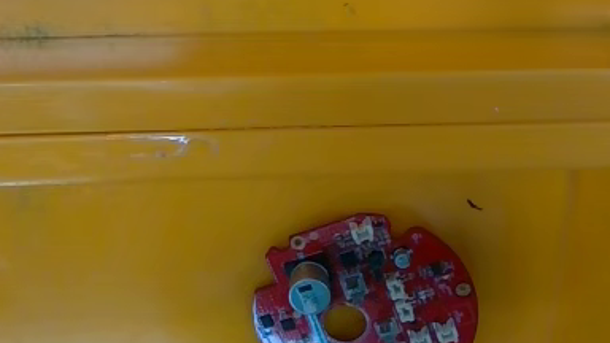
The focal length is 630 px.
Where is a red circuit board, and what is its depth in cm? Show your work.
Pixel: (413, 302)
Edge pixels: (257, 326), (473, 292)
Apparent span = √((473 − 257)² + (326 − 292)²) = 219 px
Real span ≈ 9.0 cm
Depth = focal length × real span ÷ apparent span = 630 × 9.0 ÷ 219 = 25.9 cm
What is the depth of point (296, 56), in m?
0.206
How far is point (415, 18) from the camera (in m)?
0.234
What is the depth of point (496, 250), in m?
0.264
